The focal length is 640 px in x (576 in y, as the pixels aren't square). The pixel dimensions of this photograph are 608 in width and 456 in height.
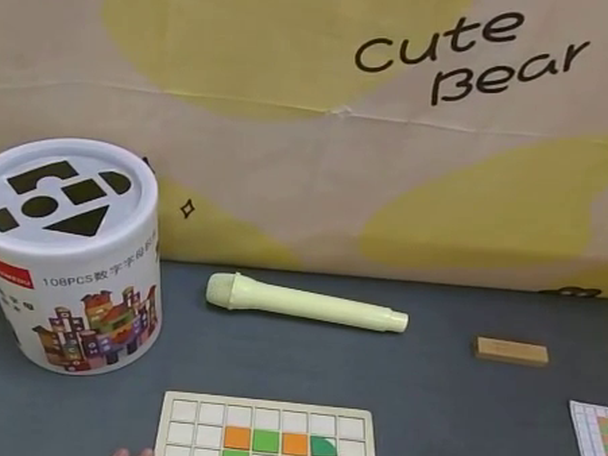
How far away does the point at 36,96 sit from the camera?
61.7cm

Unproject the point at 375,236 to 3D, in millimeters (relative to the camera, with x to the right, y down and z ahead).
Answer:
(77, 12, 755)

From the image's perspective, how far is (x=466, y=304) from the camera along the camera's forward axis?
2.696 ft

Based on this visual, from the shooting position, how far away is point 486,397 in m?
0.727

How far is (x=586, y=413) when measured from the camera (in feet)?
2.399

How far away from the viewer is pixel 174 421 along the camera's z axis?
25.04 inches

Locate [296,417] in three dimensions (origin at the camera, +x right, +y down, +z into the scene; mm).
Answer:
(-7, 223, 666)

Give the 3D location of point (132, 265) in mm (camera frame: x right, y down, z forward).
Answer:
(-159, 37, 582)

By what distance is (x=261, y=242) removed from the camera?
76.5cm

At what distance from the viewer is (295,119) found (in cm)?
65.3

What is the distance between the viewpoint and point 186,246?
2.491 ft

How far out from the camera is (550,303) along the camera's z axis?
0.853 m

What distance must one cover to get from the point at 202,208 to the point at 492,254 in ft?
1.092
